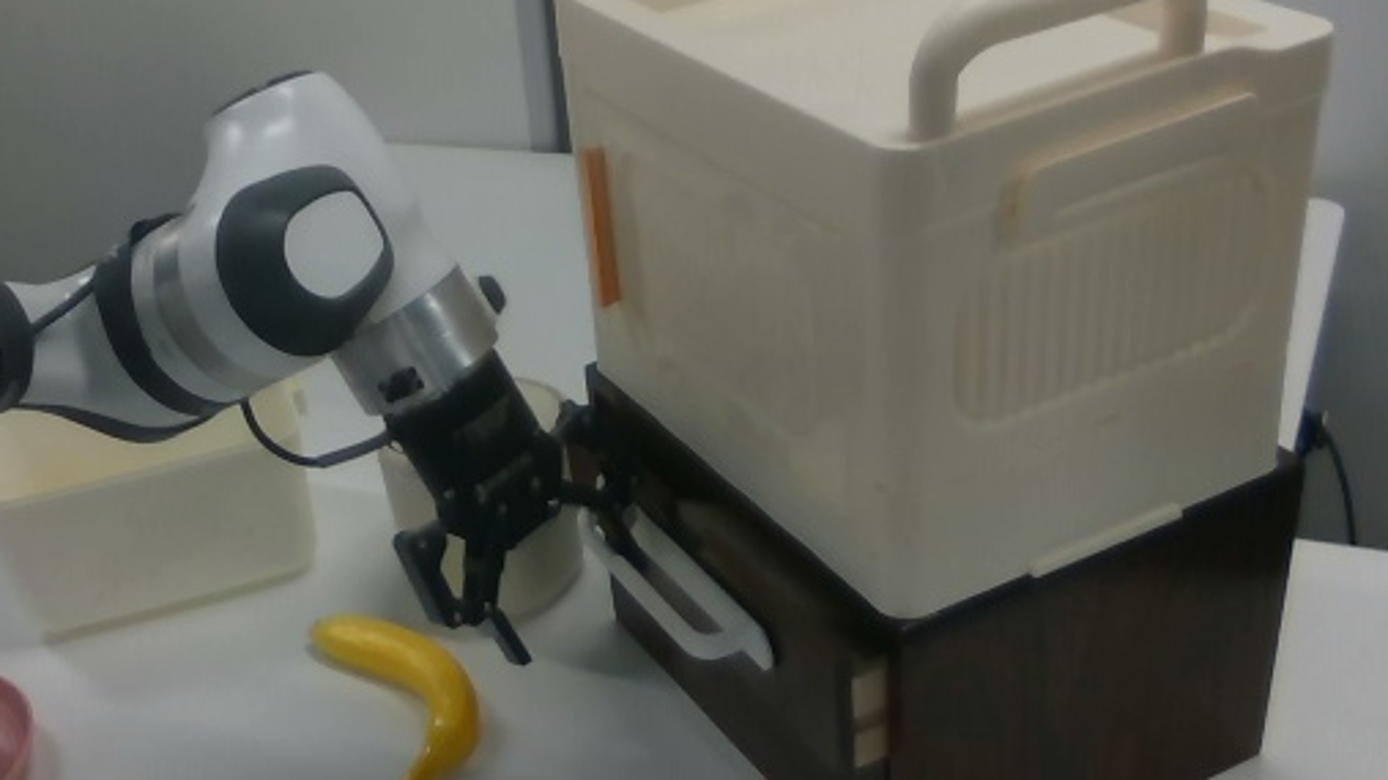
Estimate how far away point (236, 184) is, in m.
0.80
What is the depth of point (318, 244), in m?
0.80
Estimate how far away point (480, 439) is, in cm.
90.3
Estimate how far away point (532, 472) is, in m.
0.94
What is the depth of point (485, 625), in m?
0.94
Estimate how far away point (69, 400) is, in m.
0.84
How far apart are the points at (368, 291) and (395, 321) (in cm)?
4.0
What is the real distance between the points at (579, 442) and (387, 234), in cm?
17.6
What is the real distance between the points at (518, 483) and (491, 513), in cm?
2.6
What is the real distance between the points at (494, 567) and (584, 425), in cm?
10.0
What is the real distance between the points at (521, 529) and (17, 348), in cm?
29.6
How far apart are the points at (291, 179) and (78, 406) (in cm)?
16.1
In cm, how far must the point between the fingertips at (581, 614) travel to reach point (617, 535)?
5.1
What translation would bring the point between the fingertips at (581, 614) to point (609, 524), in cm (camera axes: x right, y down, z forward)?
1.6, -5.3, 0.2
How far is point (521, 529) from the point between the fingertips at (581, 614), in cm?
6.9
